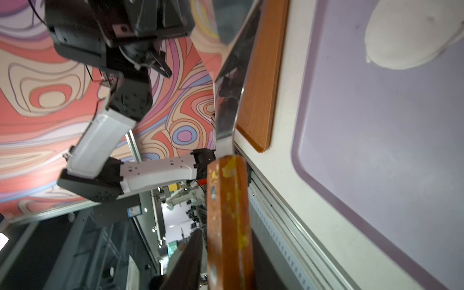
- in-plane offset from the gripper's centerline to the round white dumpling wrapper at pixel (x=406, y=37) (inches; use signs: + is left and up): (-5.8, +4.0)
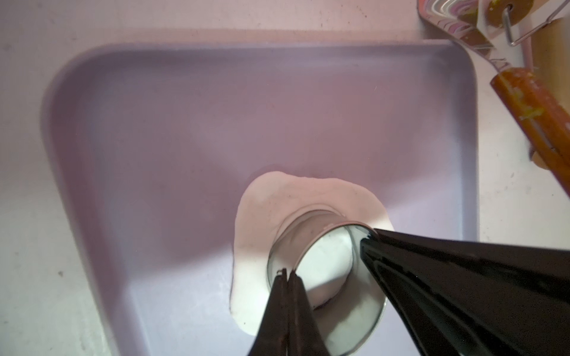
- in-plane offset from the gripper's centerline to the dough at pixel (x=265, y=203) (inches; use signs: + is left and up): (+0.5, +0.7)
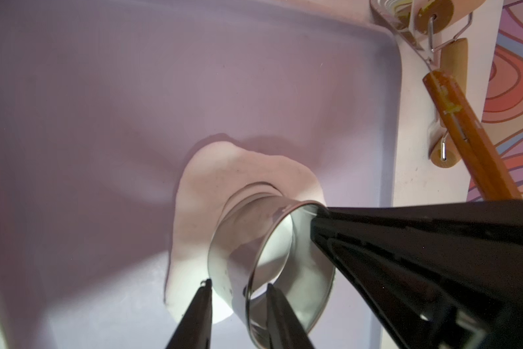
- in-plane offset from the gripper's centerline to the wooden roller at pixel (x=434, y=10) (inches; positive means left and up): (-7.2, +4.8)
